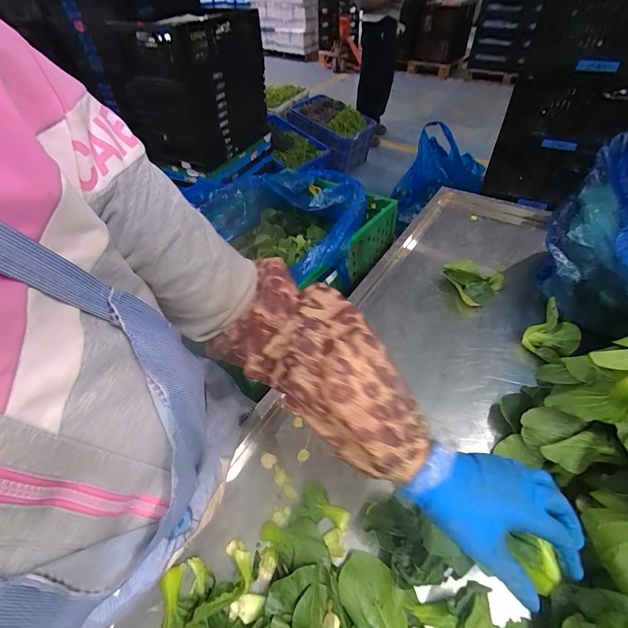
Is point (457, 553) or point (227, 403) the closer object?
point (457, 553)

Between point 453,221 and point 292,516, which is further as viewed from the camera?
point 453,221

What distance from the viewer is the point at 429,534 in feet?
1.102

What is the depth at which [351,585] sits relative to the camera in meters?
0.340

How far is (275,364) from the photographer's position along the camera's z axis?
1.068ft

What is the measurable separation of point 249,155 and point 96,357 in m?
1.943

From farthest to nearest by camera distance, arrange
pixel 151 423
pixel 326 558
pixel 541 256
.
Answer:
pixel 541 256, pixel 326 558, pixel 151 423

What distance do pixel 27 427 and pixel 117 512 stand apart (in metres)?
0.086

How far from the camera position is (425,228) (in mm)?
766

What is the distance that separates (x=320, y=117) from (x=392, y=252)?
7.239 ft

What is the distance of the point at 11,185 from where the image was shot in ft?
0.484

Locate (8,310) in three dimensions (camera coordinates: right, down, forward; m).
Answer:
(-0.136, -0.002, 0.150)

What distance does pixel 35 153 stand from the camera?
0.497 ft

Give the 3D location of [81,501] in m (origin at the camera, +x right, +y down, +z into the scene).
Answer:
(-0.127, 0.103, 0.185)

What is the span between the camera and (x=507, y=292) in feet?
2.040

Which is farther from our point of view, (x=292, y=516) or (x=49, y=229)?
(x=292, y=516)

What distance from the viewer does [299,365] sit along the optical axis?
30.5cm

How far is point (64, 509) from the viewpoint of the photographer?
17.8cm

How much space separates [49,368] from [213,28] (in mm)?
1737

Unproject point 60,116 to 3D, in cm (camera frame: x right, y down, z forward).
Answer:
(-12.9, -10.1, 17.2)

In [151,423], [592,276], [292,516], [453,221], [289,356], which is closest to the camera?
[151,423]

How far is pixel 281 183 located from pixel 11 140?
2.994 ft

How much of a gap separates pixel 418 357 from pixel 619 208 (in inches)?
13.35
